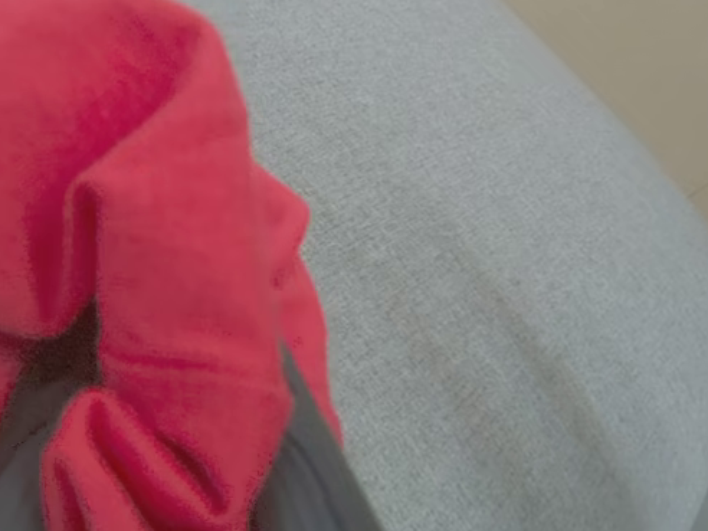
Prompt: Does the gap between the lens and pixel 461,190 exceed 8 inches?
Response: Yes

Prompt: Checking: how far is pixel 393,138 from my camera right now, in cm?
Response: 34.3 centimetres

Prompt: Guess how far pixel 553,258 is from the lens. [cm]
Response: 38.0 centimetres

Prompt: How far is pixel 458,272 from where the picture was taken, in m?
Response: 0.318 metres

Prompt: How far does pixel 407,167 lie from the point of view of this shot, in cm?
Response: 33.5 centimetres

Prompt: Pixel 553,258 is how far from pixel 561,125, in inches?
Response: 5.7 inches

